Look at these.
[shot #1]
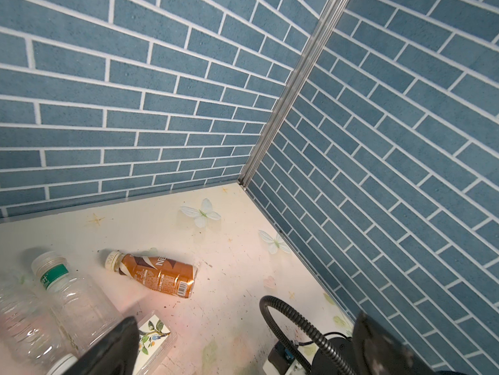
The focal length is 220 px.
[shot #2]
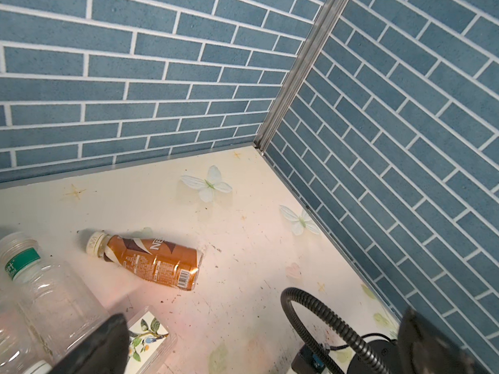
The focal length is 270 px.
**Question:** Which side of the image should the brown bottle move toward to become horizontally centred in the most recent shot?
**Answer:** right

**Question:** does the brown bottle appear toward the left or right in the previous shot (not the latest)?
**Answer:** left

